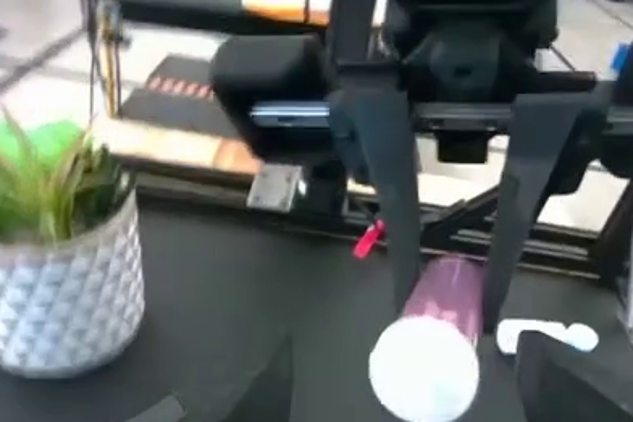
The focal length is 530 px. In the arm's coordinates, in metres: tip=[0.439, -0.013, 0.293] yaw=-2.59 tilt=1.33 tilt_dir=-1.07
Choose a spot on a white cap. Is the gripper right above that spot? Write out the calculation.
White cap: pixel (425, 369)
Spot straight below the gripper: (389, 407)
Gap right in the picture ≈ 0.006 m
Gap up in the picture ≈ 0.004 m
Picture right, in the arm's axes = (cos(yaw), sin(yaw)) = (cos(-2.59), sin(-2.59)) = (-0.852, -0.524)
Picture up, in the arm's axes = (-sin(yaw), cos(yaw)) = (0.524, -0.852)
Move = gap right × picture right + gap up × picture up = 0.006 × (-0.852, -0.524) + 0.004 × (0.524, -0.852) = (-0.003, -0.007) m
Goal = tip + move = (0.439, -0.013) + (-0.003, -0.007) = (0.436, -0.020) m
Distance to move = √((-0.003)² + (-0.007)²) = 0.008 m
Lined up (within 0.02 m)? 0.008 < 0.02, so yes
